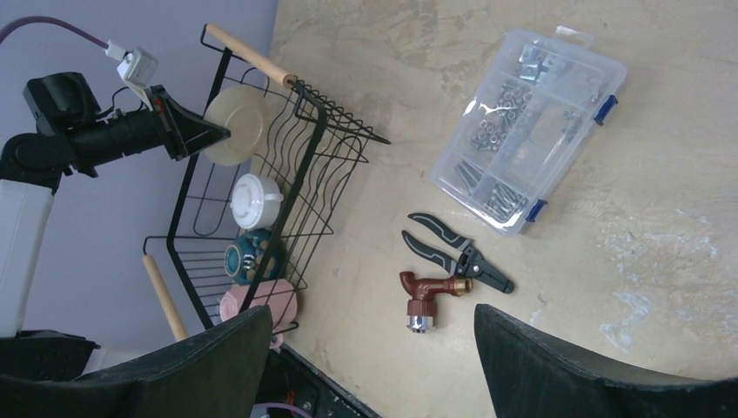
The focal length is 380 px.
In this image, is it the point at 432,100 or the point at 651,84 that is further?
the point at 432,100

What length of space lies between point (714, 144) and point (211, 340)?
432 millimetres

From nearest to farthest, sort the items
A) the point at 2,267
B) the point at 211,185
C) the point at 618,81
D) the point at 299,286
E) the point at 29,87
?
the point at 618,81, the point at 2,267, the point at 29,87, the point at 299,286, the point at 211,185

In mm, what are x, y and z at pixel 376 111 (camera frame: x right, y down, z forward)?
(1, -166, 612)

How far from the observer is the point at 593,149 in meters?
0.401

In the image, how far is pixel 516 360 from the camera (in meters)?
0.101

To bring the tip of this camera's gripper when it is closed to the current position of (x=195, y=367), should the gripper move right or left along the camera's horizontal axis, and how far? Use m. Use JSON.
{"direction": "left", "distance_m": 0.037}

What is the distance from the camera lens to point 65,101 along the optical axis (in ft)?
1.595

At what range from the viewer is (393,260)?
22.49 inches

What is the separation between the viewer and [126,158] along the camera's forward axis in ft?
2.310

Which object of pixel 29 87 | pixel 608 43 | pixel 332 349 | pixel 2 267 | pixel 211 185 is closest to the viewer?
pixel 608 43

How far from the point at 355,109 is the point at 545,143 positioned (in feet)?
1.098

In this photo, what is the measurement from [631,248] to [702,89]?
15.9 cm

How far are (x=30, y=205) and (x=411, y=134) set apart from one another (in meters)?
0.496

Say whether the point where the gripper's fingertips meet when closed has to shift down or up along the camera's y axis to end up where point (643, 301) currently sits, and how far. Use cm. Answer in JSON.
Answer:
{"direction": "down", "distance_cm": 5.0}

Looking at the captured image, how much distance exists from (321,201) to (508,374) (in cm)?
60.1

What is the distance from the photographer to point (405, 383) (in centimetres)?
54.5

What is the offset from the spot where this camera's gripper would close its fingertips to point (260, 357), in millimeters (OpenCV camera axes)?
(-37, 13, -17)

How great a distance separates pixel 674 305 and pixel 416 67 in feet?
1.415

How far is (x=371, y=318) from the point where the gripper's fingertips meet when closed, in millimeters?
468

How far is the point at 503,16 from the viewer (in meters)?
0.476

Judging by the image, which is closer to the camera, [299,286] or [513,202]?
[513,202]

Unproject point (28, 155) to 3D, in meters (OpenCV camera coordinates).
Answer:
(-0.420, -0.070, 0.451)

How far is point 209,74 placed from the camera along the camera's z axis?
0.777m

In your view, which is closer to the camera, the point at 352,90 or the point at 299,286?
the point at 352,90

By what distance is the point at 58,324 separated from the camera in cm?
68.8

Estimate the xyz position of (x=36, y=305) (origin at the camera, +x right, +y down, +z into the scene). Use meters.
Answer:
(-0.599, 0.162, 0.660)
